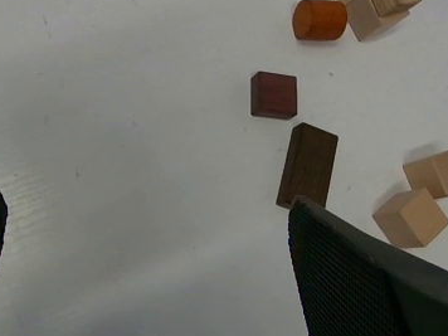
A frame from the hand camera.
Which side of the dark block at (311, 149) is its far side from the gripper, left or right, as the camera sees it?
right
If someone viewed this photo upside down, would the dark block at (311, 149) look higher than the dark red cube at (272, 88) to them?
yes
